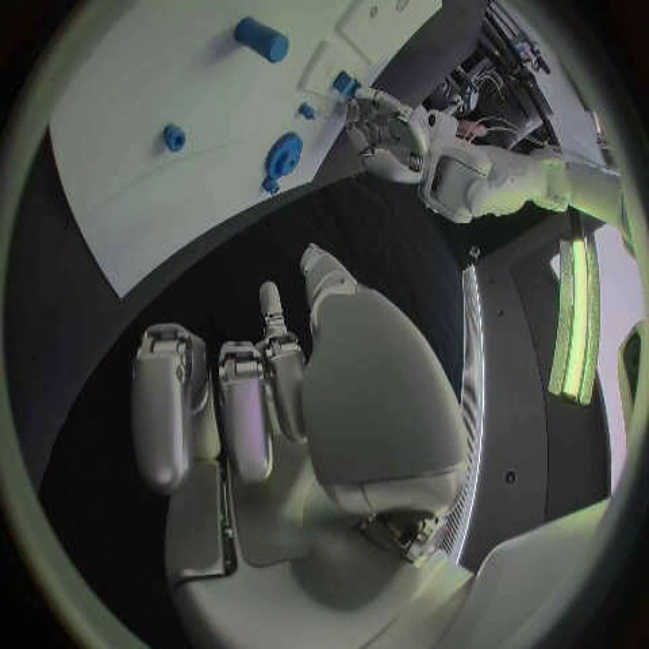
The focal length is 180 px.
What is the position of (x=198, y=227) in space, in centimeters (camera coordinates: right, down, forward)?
(-15.3, -9.5, 18.4)

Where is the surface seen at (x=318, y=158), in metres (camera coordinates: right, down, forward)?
(-0.005, -0.261, 0.305)

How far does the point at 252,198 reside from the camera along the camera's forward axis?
0.240 metres

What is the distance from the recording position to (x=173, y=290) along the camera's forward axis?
8.71 inches

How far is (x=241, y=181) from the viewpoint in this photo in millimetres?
191

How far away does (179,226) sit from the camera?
15.3cm

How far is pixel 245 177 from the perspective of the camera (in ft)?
0.627

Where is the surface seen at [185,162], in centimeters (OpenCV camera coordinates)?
(-11.6, -11.0, 10.7)

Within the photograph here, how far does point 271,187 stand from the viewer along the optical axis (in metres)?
0.235

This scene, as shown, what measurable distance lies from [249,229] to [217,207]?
5.06 inches

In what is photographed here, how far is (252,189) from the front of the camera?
22.4 centimetres

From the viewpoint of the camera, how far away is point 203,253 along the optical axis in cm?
25.4

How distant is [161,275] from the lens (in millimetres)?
195
